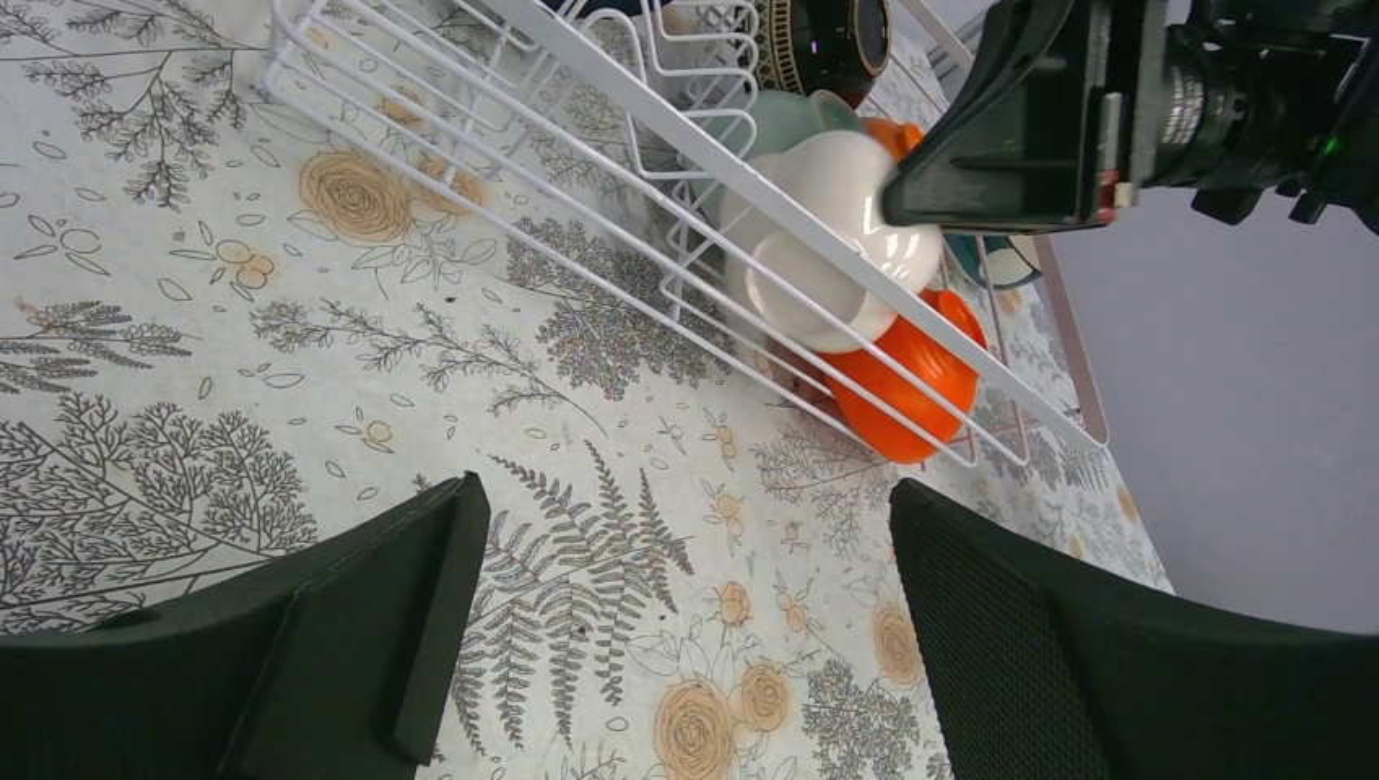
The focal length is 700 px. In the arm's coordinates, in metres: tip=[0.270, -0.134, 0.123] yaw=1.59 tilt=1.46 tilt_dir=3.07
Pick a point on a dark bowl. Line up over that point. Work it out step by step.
Dark bowl: at (820, 36)
Spot straight below the gripper: (456, 600)
Error right in the image ≈ 0.113 m
Error up in the image ≈ 0.315 m
Image right, in the arm's axes = (cos(yaw), sin(yaw)) = (cos(1.59), sin(1.59)) = (-0.019, 1.000)
Image up, in the arm's axes = (-sin(yaw), cos(yaw)) = (-1.000, -0.019)
Move = error right · image right + error up · image up = 0.113 · (-0.019, 1.000) + 0.315 · (-1.000, -0.019) = (-0.317, 0.107) m
Goal = tip + move = (0.270, -0.134) + (-0.317, 0.107) = (-0.047, -0.027) m
Distance to move = √((-0.317)² + 0.107²) = 0.335 m
Lined up already (within 0.02 m)? 0.335 ≥ 0.02, so no
